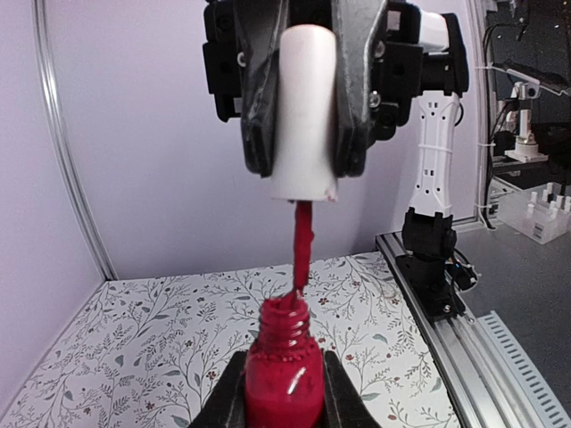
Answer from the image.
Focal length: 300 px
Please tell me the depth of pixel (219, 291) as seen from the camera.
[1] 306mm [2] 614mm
2
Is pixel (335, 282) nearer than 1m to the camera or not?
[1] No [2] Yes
2
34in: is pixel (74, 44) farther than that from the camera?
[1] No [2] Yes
1
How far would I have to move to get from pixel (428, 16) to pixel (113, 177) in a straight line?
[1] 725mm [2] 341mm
1
